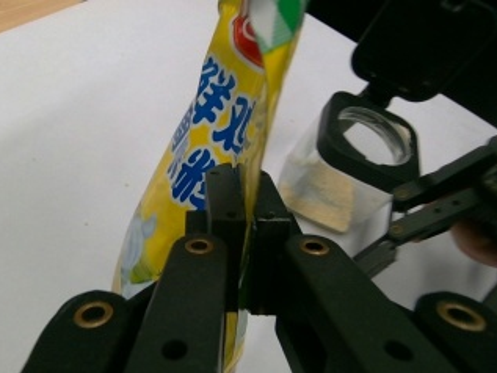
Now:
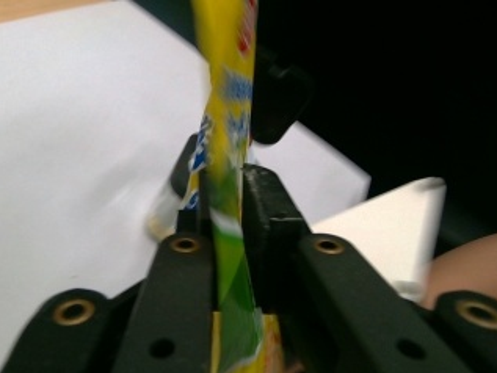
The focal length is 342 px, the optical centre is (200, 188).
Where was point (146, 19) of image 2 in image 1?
out of view
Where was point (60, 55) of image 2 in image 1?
[163, 22]
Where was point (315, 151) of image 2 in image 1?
[442, 107]
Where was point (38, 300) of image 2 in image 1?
hidden
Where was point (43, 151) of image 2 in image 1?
[164, 123]
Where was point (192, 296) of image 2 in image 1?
on the gripper
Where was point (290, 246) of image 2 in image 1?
on the gripper
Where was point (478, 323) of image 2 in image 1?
on the gripper
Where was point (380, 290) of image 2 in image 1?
on the gripper
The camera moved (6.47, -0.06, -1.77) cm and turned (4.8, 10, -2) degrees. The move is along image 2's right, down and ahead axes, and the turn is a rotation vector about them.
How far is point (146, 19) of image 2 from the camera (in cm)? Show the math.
Same point in image 1: out of view, so can't triangulate
Estimated depth ≈ 55.3 cm
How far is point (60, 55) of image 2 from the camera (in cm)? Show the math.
Same point in image 1: (163, 22)
Lens distortion: small
With the camera's turn undone = (163, 22) rotated by (-4.8, -10, 2) degrees = (109, 49)
Disparity in x = 109 - 60 = 49 px
Pixels from centre = 109 - 200 = -91 px
Depth = (focal length * move right - pixels from centre * move ahead) / disparity = (342 * 6.47 - (-91) * (-1.77)) / 49 = (2212.74 - 161.07) / 49 = 2051.67 / 49 = 41.9 cm
